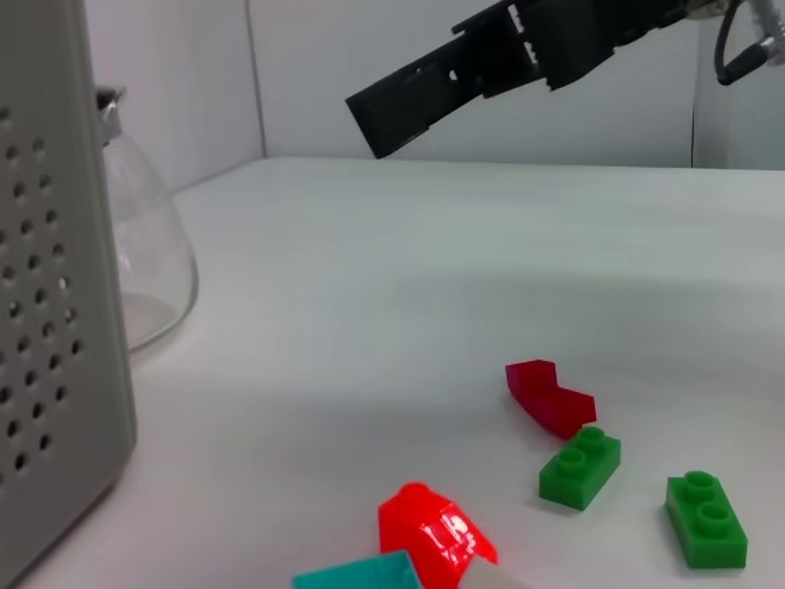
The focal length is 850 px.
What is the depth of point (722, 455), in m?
0.296
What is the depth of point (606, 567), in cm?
24.4
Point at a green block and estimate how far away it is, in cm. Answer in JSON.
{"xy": [701, 512], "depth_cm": 24.7}
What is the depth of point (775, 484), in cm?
27.8
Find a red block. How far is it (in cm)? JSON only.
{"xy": [421, 522], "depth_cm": 23.7}
